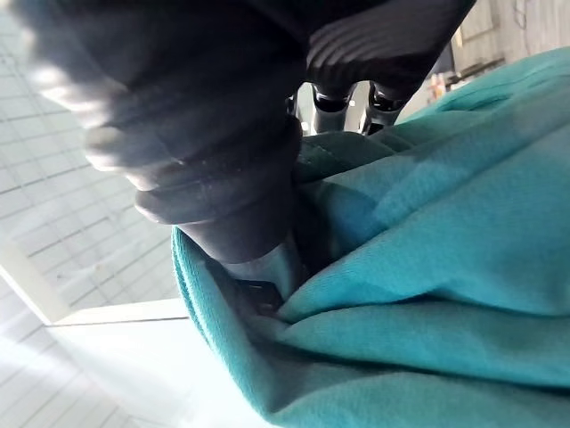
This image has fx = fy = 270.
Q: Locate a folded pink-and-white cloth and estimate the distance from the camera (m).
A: I can't answer that: there isn't a folded pink-and-white cloth in the photo.
Q: How much distance separates the camera from the spot at pixel (x=198, y=151)? Report lengths in m.
A: about 0.052 meters
Q: In three-dimensional space, how far apart are the cloth at (x=428, y=267) and the spot at pixel (x=502, y=136)? Report lengths in m.
A: about 0.032 meters
